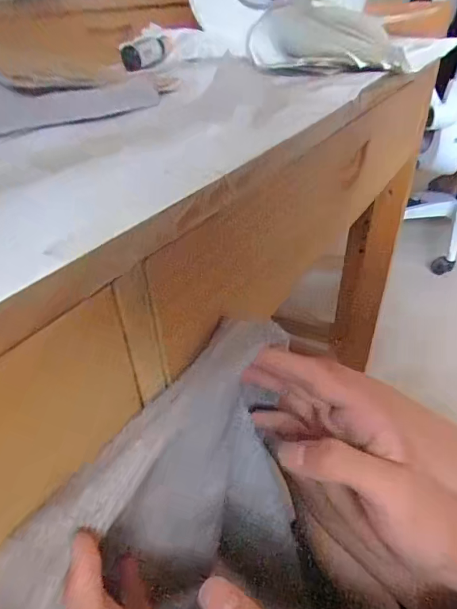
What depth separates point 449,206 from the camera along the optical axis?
149.4 cm

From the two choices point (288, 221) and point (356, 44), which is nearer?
point (356, 44)

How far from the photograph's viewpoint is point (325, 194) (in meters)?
0.520

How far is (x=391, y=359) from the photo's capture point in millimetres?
1873

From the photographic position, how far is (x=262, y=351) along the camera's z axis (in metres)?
0.227

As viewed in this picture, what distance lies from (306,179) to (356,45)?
138 millimetres

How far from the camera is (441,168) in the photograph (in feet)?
3.868

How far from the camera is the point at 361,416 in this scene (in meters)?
0.223

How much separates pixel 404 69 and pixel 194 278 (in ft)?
1.114

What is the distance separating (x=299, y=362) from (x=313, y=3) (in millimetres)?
342

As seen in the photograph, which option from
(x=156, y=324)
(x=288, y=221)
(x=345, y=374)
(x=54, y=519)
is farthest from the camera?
(x=288, y=221)

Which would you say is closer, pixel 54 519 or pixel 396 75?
pixel 54 519

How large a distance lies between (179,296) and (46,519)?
0.355 ft

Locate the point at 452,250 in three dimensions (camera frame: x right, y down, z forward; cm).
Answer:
(85.6, -20.6, 156.6)

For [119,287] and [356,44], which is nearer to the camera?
[119,287]

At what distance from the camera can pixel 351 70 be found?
0.399 m

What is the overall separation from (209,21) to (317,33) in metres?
0.296

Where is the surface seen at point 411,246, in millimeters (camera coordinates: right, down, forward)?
(695, -220, 1551)

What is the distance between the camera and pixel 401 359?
6.127ft

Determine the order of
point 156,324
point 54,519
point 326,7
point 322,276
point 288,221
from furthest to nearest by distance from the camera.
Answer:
point 322,276, point 288,221, point 326,7, point 156,324, point 54,519

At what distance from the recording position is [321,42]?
413 millimetres

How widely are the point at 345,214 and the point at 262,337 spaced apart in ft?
1.296

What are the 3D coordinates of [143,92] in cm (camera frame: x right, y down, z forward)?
(-6.5, -16.4, 31.8)
